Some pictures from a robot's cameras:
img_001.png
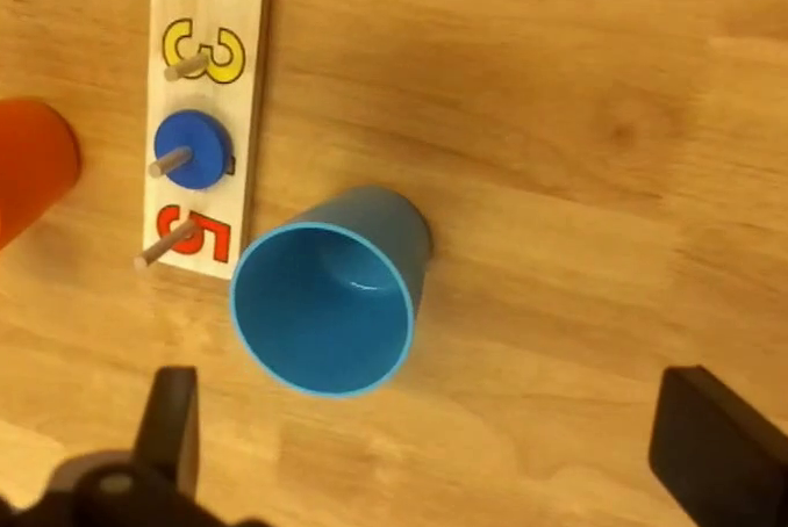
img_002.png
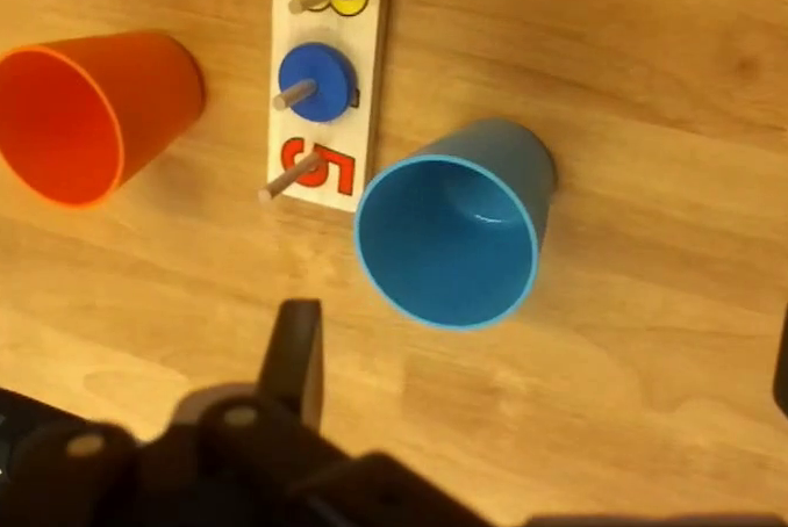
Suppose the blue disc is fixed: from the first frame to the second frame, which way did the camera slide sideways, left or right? left
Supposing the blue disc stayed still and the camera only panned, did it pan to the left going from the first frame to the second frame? yes
